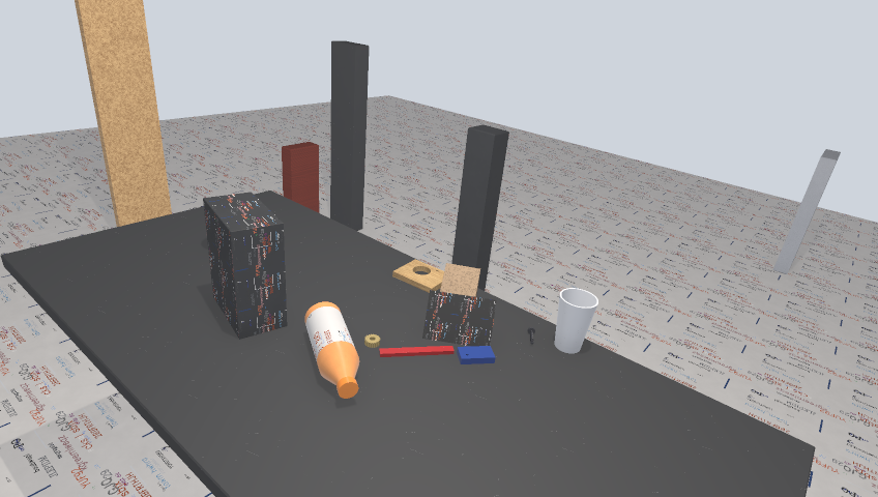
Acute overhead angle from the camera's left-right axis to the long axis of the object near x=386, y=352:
11°
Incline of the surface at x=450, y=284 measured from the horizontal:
40°
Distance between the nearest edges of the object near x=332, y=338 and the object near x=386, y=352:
0.050 meters
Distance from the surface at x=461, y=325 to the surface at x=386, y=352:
0.146 meters
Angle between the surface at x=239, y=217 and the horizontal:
0°
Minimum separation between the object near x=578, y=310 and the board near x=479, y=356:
0.128 meters
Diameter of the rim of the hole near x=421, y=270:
0.040 meters
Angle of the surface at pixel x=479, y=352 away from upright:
89°
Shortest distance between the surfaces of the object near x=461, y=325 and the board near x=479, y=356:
0.007 meters
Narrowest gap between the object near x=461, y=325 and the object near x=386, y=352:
0.017 meters
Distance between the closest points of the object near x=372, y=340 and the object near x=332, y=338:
0.035 meters
